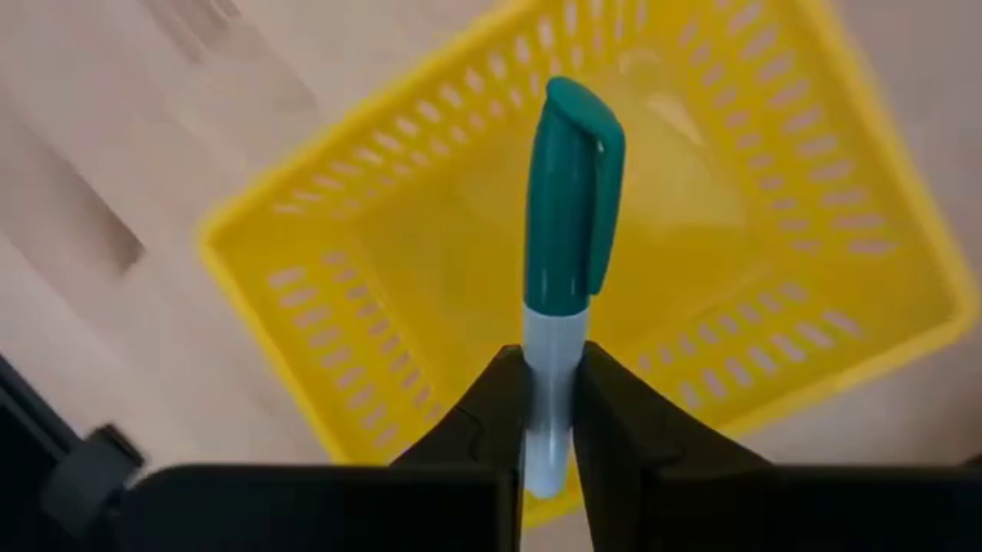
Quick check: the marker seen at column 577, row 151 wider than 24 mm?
No
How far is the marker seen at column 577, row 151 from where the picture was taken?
75 mm
